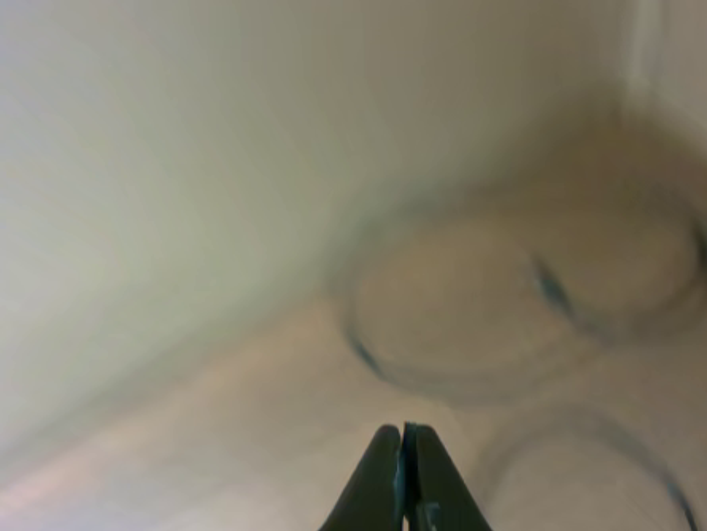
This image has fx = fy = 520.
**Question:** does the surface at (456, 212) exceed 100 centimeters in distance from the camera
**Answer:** No.

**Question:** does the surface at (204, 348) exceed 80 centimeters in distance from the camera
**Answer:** No.

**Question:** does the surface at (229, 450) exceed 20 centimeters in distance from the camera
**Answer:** Yes.

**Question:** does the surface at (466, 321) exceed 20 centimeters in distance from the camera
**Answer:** Yes.

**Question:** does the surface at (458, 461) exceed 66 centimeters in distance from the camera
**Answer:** No.

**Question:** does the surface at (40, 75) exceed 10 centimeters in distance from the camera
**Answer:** Yes.

